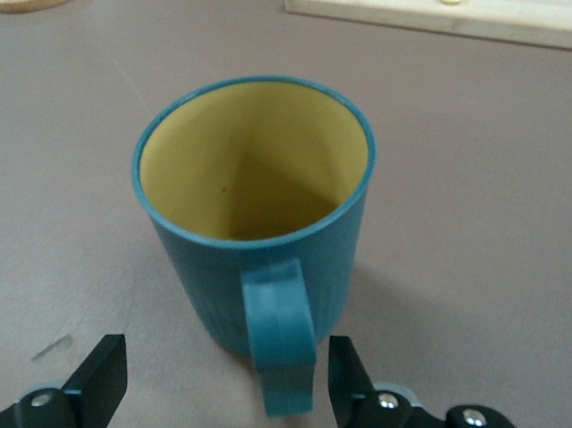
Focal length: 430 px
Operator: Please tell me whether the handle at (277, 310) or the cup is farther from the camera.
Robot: The cup.
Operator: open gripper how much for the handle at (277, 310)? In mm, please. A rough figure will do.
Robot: About 18 millimetres.
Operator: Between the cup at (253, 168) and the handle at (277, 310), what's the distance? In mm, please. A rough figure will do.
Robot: About 101 millimetres.
